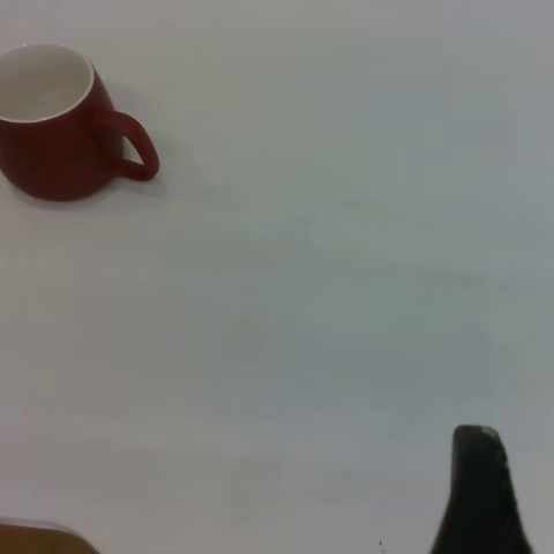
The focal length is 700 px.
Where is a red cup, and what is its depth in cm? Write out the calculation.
Location: (62, 132)
Endpoints: (79, 54), (79, 197)
Span in the image = 197 - 54 = 143 px
Actual span ≈ 10.6 cm
Distance = focal length · actual span / span in the image = 700 · 10.6 / 143 = 51.9 cm
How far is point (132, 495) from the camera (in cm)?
44.6
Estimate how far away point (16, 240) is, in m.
0.533
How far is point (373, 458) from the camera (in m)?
0.470
